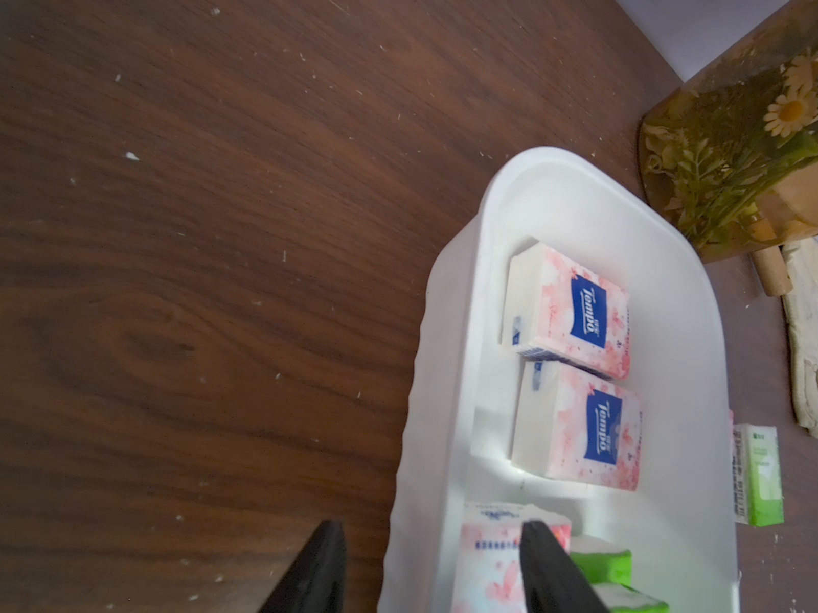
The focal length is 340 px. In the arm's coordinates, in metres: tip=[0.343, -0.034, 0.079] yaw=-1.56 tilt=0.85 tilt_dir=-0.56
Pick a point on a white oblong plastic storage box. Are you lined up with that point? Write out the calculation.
White oblong plastic storage box: at (551, 201)
Going straight down, the gripper lands at: (442, 528)
Error right in the image ≈ 0.066 m
Error up in the image ≈ 0.121 m
Image right, in the arm's axes = (cos(yaw), sin(yaw)) = (cos(-1.56), sin(-1.56)) = (0.011, -1.000)
Image up, in the arm's axes = (-sin(yaw), cos(yaw)) = (1.000, 0.011)
Move = error right × image right + error up × image up = 0.066 × (0.011, -1.000) + 0.121 × (1.000, 0.011) = (0.122, -0.065) m
New position = tip + move = (0.343, -0.034) + (0.122, -0.065) = (0.465, -0.099) m
Length of the move = √(0.122² + (-0.065)²) = 0.138 m
Lined up (within 0.02 m)? 0.138 ≥ 0.02, so no
